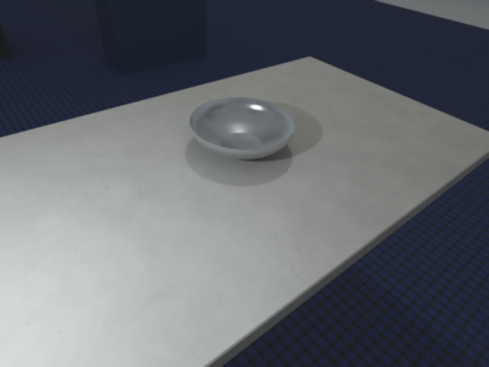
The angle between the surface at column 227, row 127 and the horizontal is 24°.
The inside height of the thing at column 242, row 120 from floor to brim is 5 centimeters.
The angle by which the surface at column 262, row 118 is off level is 37°.
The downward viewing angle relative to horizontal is 39°.
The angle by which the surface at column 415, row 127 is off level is 0°.
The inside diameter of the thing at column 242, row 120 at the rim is 19 centimeters.
